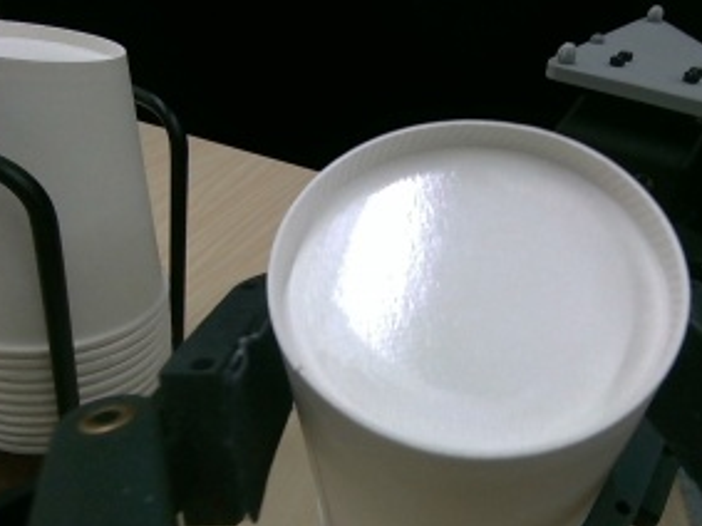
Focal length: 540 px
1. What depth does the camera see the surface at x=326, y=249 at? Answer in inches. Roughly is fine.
3 in
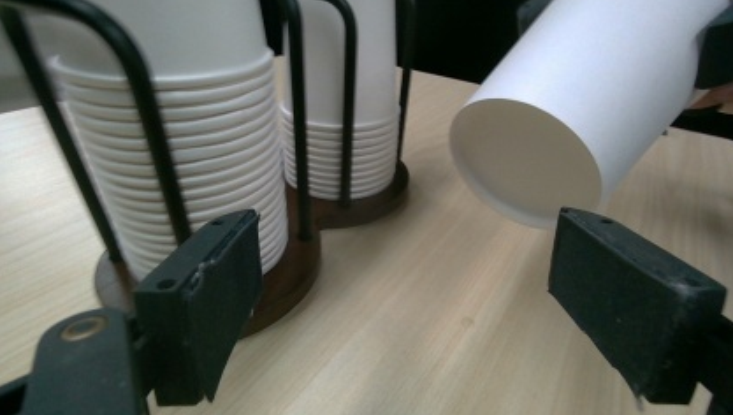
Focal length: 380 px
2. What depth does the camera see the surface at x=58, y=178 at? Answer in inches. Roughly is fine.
10 in
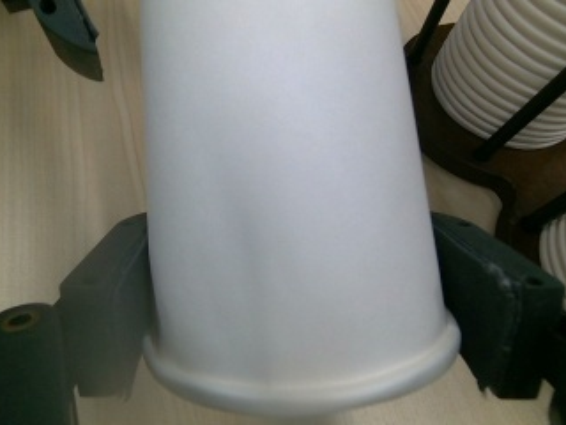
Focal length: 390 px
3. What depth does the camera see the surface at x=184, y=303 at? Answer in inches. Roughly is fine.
3 in
